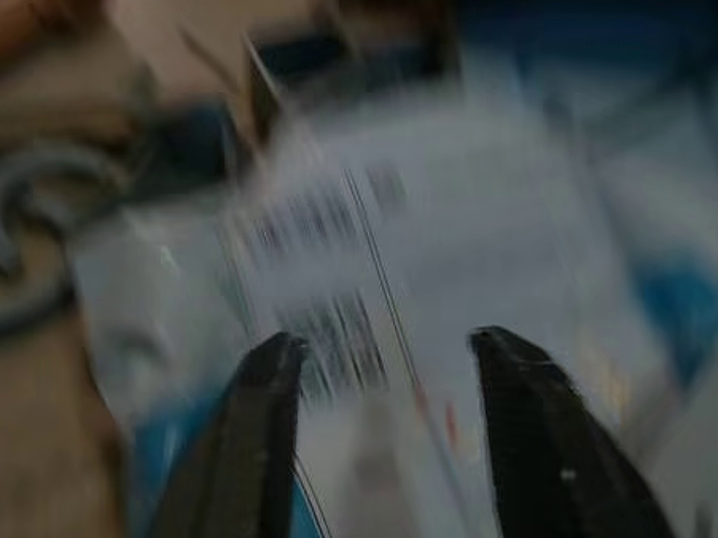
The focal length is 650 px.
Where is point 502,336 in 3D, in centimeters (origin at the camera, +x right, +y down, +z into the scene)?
(2.3, 1.1, 10.4)

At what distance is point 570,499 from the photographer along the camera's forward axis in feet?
0.233

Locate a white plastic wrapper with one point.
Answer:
(467, 233)

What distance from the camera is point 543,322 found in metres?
0.141

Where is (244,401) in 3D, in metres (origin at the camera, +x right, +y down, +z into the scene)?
(-0.014, 0.017, 0.081)

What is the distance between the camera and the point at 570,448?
76 millimetres

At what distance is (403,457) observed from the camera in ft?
0.432

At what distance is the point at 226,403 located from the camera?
0.083m

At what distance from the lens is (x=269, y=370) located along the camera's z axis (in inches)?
3.50

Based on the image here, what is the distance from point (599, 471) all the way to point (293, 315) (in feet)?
0.262

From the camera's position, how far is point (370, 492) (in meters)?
0.129

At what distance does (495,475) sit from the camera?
0.096 m
